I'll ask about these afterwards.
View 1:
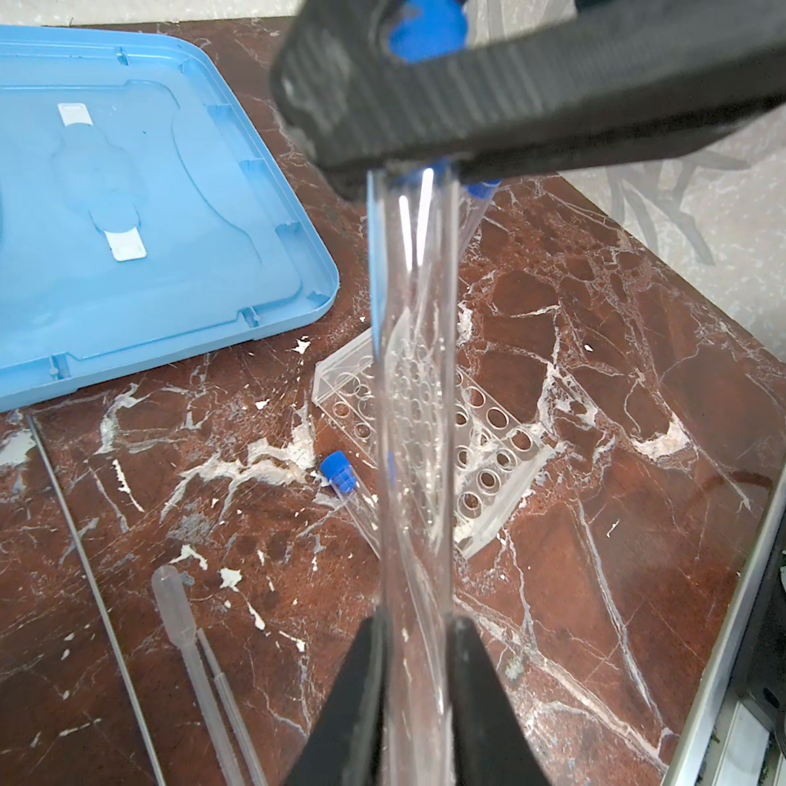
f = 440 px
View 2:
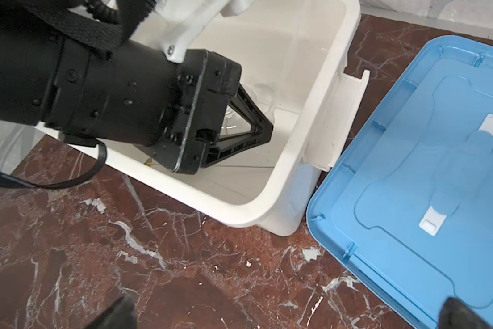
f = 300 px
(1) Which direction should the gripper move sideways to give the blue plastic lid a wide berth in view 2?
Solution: Left
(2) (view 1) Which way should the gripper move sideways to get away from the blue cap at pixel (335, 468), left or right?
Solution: Right
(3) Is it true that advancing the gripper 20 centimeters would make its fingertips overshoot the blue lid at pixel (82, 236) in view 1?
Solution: Nope
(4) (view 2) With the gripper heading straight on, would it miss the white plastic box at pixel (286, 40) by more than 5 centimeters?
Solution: Nope
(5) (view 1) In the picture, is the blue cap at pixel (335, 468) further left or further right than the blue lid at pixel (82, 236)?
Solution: Right
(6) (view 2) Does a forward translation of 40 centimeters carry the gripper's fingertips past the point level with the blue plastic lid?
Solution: Yep
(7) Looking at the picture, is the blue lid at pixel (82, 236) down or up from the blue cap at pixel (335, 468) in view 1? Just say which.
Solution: Up
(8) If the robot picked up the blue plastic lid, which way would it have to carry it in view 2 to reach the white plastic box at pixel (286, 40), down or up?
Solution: Up
